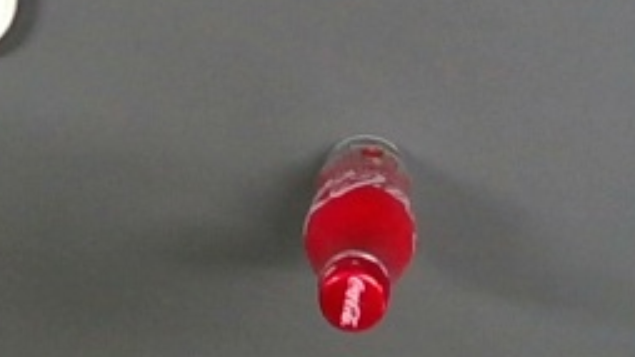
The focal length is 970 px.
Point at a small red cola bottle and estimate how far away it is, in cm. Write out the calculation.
Location: (358, 220)
Opposite edges: (303, 234), (413, 234)
Size in pixels = 413 - 303 = 110 px
Physical size: about 5.0 cm
Distance = focal length * physical size / size in pixels = 970 * 5.0 / 110 = 44.1 cm
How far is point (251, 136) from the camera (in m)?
0.561
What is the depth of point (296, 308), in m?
0.582
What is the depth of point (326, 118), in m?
0.556
